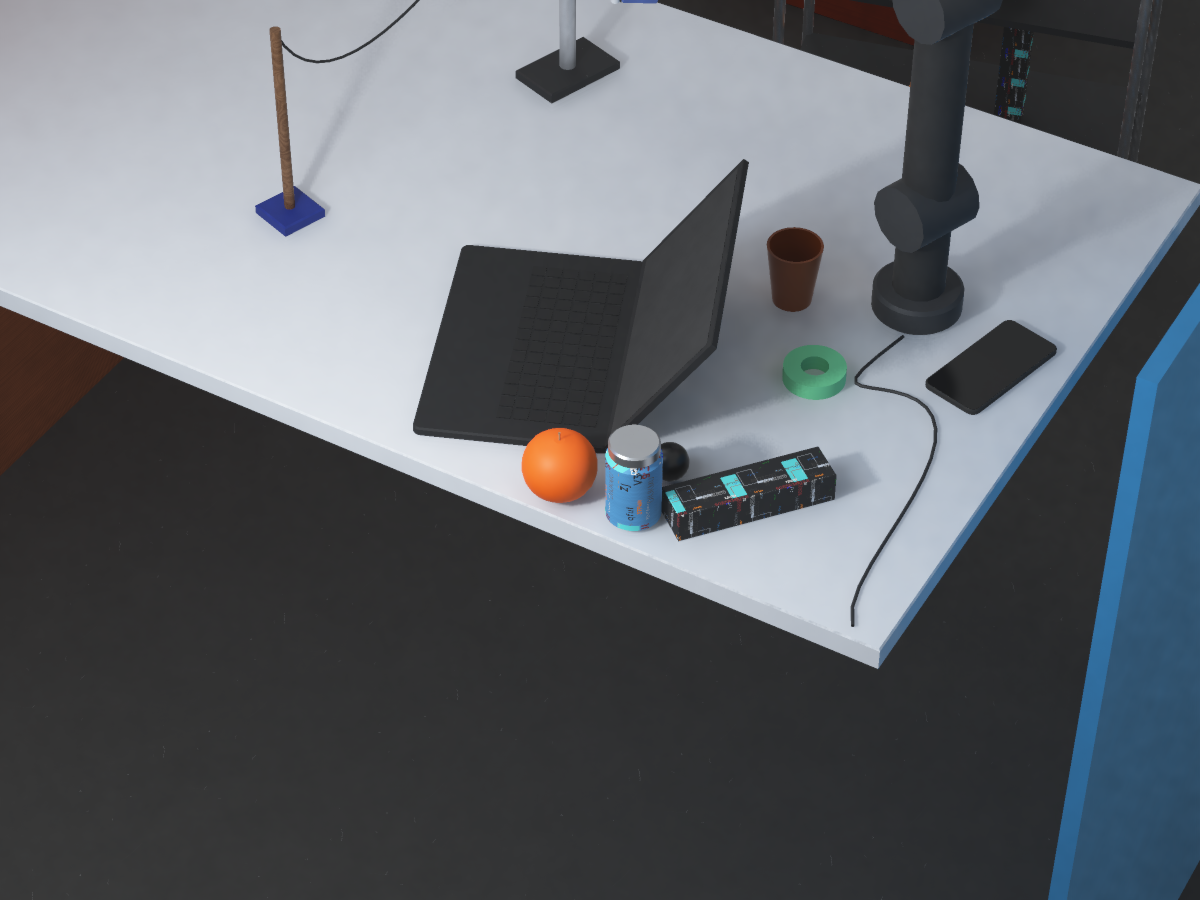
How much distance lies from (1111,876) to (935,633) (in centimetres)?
88.0

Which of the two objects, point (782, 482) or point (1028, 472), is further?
point (1028, 472)

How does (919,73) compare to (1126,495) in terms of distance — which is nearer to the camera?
(1126,495)

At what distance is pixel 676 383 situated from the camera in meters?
3.23

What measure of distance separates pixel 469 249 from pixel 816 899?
975 mm

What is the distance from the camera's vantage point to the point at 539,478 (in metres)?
3.22

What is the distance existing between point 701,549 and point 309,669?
1.10 m

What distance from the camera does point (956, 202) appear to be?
3.37m

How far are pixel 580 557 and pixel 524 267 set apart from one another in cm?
87.6

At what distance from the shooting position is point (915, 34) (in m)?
3.20

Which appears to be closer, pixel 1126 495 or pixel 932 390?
pixel 1126 495

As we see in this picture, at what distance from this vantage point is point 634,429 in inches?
125.46

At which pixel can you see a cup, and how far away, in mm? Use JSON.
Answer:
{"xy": [793, 267], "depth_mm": 3436}

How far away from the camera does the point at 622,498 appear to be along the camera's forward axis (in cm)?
319.2

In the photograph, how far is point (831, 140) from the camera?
3729 millimetres

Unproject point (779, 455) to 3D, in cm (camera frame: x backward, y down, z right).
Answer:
(-331.7, 0.6, 19.7)

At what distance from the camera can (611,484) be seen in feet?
10.47

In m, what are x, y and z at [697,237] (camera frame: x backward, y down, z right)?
(-3.410, -0.240, 0.110)

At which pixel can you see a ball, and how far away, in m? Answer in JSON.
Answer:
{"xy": [674, 461], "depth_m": 3.257}
